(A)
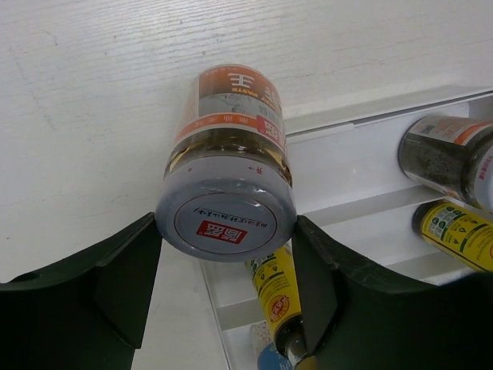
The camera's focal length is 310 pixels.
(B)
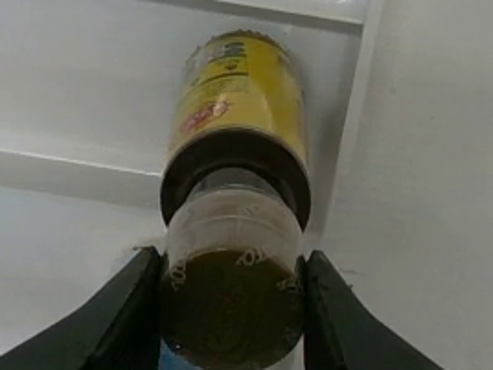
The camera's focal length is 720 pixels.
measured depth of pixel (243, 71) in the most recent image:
21.7 cm
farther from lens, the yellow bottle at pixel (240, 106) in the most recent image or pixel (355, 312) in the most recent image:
The yellow bottle at pixel (240, 106) in the most recent image
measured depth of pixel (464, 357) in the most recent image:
32.0 cm
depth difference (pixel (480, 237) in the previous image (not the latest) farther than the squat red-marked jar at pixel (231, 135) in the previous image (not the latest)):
11.4 cm
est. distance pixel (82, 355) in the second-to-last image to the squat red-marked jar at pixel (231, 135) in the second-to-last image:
9.1 cm
